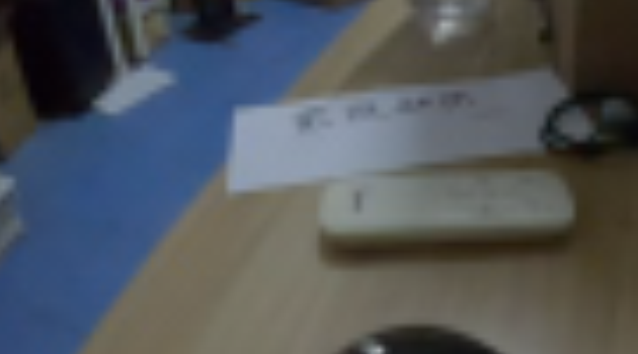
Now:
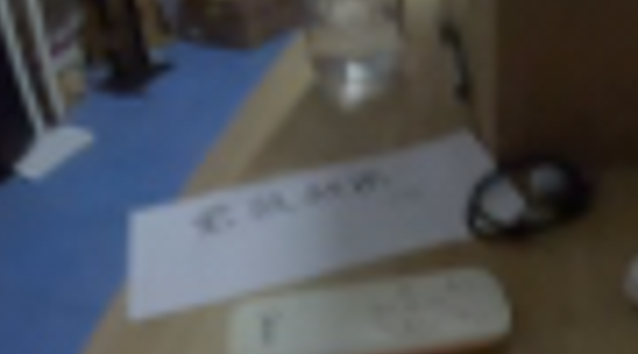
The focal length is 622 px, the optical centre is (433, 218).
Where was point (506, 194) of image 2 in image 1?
[579, 119]
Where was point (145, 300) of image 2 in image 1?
[242, 179]
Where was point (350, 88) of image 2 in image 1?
[443, 25]
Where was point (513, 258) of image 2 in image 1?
[581, 168]
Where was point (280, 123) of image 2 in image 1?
[376, 49]
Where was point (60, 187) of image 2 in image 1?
[138, 123]
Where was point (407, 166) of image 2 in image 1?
[491, 91]
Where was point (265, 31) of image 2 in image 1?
out of view
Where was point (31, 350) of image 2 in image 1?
[95, 274]
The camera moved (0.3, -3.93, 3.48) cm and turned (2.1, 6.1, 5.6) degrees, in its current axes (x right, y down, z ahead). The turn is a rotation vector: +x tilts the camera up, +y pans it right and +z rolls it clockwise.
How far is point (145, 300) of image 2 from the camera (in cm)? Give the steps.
Same point in image 1: (242, 179)
Lens distortion: too large to triangulate
Estimated depth ≈ 28.8 cm
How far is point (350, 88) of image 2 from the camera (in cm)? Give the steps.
Same point in image 1: (443, 25)
Lens distortion: too large to triangulate
Estimated depth ≈ 44.5 cm
